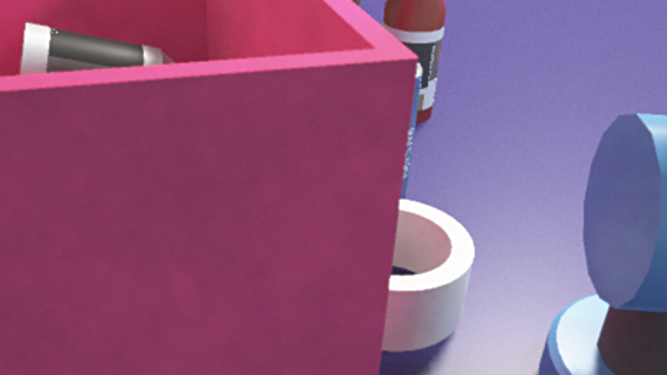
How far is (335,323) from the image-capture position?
31.0 centimetres

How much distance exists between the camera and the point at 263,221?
271 millimetres

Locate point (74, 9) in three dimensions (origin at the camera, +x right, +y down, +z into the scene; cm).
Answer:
(-20.5, -14.0, 56.3)

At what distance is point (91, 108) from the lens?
0.227m

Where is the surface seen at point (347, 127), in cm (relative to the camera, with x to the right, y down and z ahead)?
(0.5, -2.2, 26.2)

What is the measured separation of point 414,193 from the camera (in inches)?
23.96

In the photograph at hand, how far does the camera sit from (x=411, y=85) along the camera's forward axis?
262 mm

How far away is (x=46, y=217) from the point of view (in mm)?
241

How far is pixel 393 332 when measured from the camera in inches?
17.13

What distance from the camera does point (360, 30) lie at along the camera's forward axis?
0.279 meters

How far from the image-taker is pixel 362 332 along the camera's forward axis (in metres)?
0.319

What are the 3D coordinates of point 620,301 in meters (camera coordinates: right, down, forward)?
(0.134, 0.053, 0.342)
